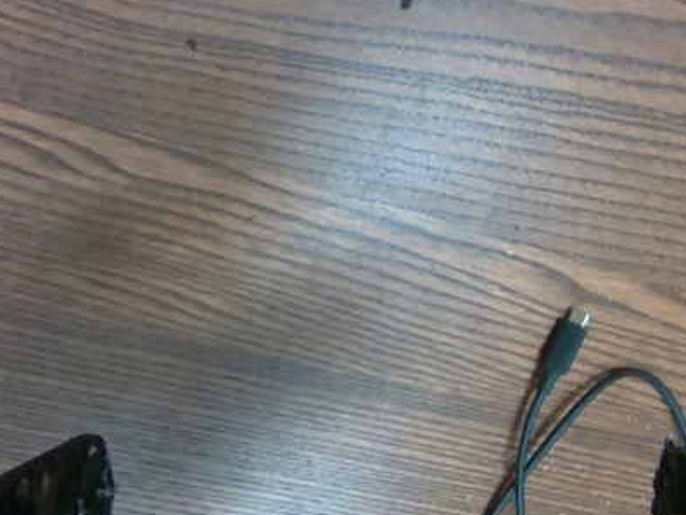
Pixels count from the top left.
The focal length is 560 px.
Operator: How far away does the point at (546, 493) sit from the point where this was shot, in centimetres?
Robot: 25.8 centimetres
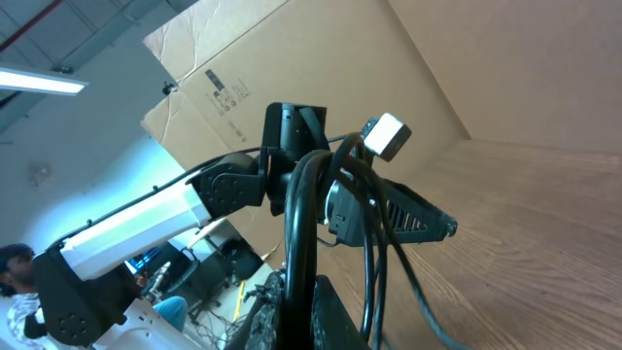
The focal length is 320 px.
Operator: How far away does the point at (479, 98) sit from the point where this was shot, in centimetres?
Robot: 80.5 centimetres
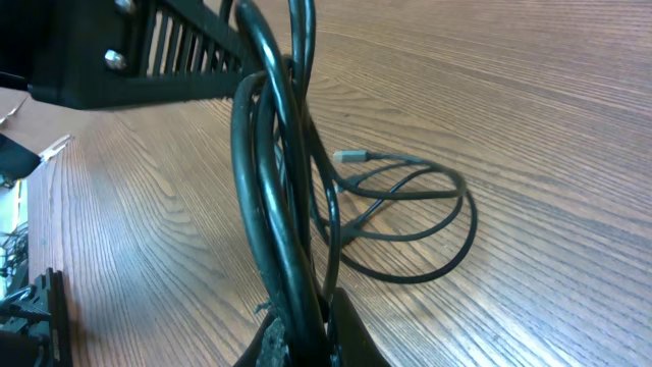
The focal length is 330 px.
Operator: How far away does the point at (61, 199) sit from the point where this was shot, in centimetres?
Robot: 62.7 centimetres
